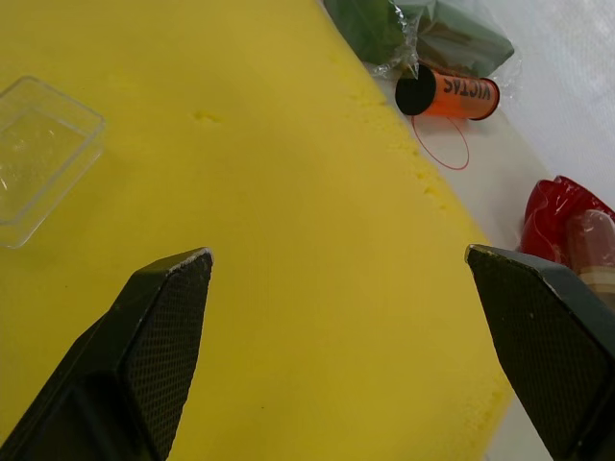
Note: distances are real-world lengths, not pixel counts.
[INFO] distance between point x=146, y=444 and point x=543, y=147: 70.9 cm
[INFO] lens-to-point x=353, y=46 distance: 38.5 cm
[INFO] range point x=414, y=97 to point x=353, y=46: 8.2 cm
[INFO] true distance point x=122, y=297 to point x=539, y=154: 70.4 cm
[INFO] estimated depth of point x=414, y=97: 37.6 cm
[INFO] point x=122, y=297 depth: 6.9 cm
